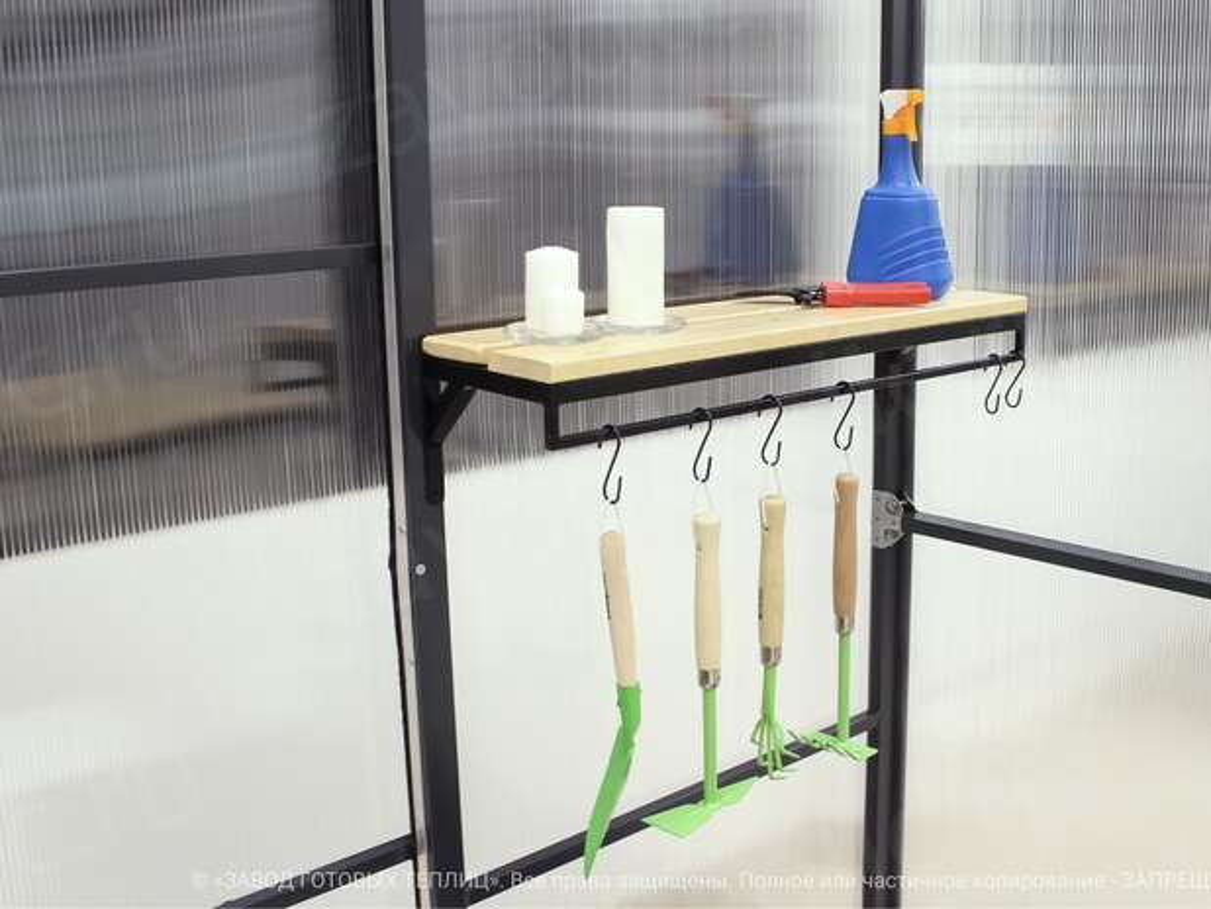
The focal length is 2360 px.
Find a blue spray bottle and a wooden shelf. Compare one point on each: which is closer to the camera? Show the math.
Blue spray bottle: at (900, 210), depth ≈ 325.2 cm
Wooden shelf: at (712, 343), depth ≈ 292.6 cm
Comparison: 292.6 < 325.2
Closer: wooden shelf
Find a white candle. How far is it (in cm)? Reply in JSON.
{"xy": [635, 265], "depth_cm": 297.0}
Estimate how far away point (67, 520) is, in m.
2.778
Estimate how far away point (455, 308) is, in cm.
305.1
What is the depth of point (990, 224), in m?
3.525
